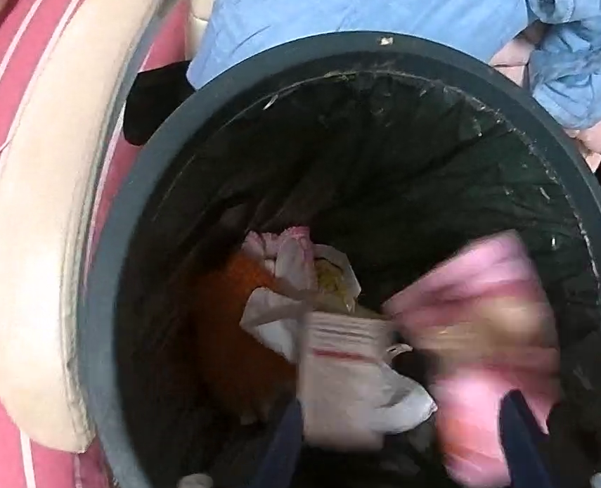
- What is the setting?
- The camera looks down into a dark round bin, with fabric around it.
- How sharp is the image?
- Partly motion-blurred, with a dim bin interior.
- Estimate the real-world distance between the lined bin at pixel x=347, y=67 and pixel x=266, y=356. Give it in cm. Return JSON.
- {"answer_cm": 23.6}
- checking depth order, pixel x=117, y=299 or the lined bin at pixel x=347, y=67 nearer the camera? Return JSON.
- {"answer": "pixel x=117, y=299"}
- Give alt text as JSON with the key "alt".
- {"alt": "View from above into a dark lined bin holding a few items, some blurred by motion"}
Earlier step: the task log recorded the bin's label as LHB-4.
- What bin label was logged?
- The logged bin label was LHB-4.
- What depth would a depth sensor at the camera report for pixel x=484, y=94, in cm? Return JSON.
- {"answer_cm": 19.7}
